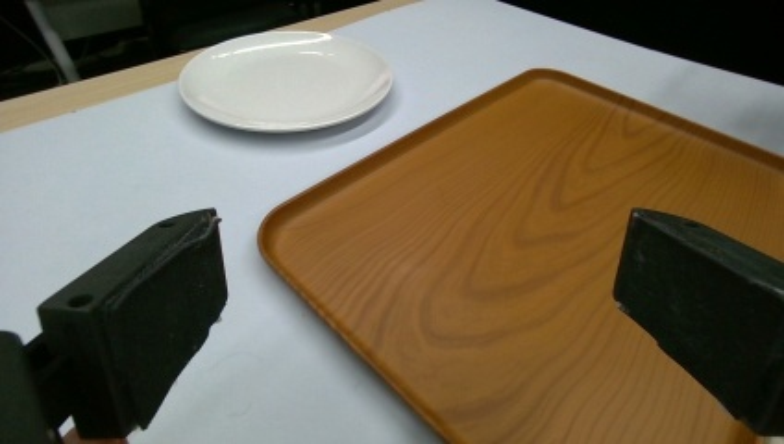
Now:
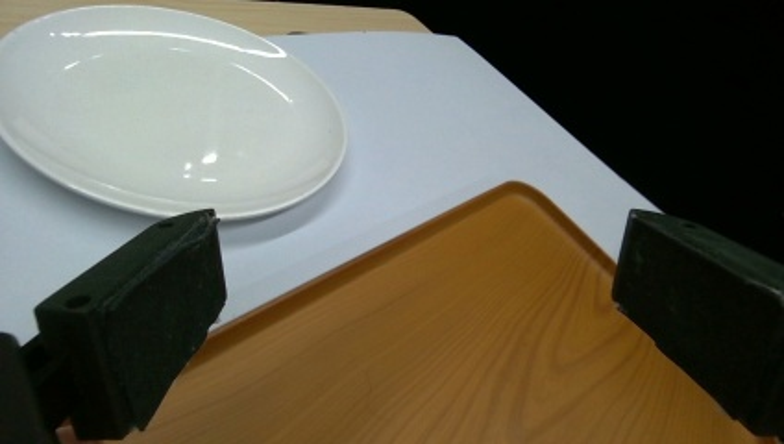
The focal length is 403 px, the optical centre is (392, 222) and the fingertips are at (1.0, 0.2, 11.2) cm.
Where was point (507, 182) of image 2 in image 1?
[527, 70]
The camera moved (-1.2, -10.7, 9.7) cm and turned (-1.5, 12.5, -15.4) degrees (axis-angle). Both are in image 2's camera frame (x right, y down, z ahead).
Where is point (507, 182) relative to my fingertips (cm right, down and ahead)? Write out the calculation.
Same point in image 1: (527, 70)
Lens distortion: small
Corrected for the turn = (527, 70) rotated by (1.5, -12.5, 15.4) degrees = (471, 95)
Disparity in y = 95 - 182 = -87 px
Pixels from centre = 95 - 222 = -127 px
Depth = (focal length * move down - pixels from centre * move ahead) / disparity = (403 * (-10.7) - (-127) * 9.7) / (-87) = (-4312.1 - (-1231.9)) / (-87) = -3080.2 / (-87) = 35.4 cm
Right of the camera = (x - centre x) * depth / focal length = (507 - 392) * 35.4 / 403 = 10.1 cm
Down from the camera = (y - centre y) * depth / focal length = (182 - 222) * 35.4 / 403 = -3.5 cm
Offset = (right, down, depth) - fingertips = (10.1, -3.5, 35.4) - (1.0, 0.2, 11.2) = (9.1, -3.7, 24.2) cm
If I closed now, would that point be between the fingertips? no
